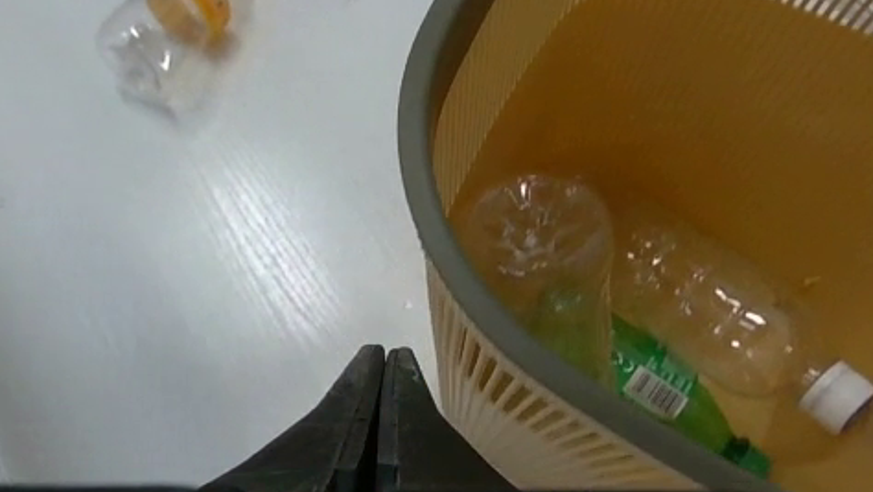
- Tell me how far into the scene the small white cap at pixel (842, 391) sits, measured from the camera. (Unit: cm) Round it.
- 33cm from the camera.
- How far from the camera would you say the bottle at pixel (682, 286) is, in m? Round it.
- About 0.42m from the camera.
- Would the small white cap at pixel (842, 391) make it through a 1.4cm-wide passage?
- No
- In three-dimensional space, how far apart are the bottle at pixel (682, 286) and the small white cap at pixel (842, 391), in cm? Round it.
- The distance is about 11cm.
